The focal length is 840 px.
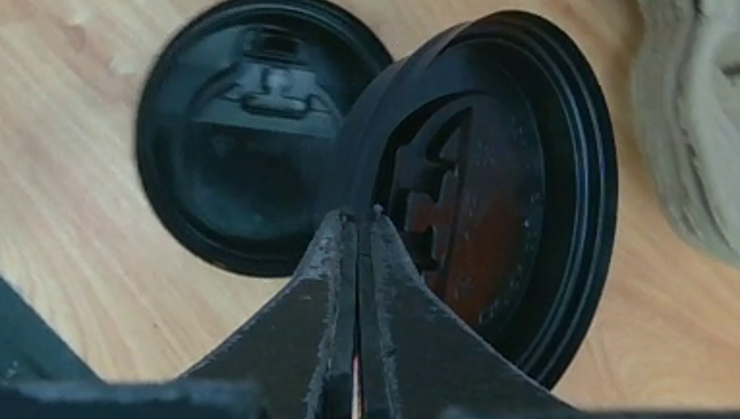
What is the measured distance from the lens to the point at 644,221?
0.370 meters

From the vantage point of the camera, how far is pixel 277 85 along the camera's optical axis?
0.273 metres

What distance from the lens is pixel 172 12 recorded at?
334 mm

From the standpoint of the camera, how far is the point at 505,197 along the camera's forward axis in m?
0.196

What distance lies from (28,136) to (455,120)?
218mm

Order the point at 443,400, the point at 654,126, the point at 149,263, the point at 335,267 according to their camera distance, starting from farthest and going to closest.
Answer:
the point at 149,263, the point at 654,126, the point at 335,267, the point at 443,400

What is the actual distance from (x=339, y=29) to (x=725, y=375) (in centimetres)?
24.3

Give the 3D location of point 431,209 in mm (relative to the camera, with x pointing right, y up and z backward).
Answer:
(13, 0, -179)

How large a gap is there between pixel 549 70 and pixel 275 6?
108mm

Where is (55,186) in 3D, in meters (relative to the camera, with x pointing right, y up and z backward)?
(-0.127, 0.010, -0.336)

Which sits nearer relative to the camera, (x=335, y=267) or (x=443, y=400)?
(x=443, y=400)

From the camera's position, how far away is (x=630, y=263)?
1.217ft

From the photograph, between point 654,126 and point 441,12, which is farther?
point 441,12

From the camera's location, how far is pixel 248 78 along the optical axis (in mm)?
270

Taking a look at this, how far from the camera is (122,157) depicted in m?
0.338

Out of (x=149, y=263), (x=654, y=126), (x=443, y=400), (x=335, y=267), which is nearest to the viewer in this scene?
(x=443, y=400)

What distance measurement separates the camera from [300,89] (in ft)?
0.903

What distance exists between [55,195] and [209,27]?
0.122 m

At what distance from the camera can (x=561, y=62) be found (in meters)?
0.191

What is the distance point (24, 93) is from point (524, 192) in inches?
8.73

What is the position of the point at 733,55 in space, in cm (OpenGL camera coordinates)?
(13.7, 5.9, -31.1)

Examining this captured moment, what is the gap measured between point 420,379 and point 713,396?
345 millimetres

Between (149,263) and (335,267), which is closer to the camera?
(335,267)
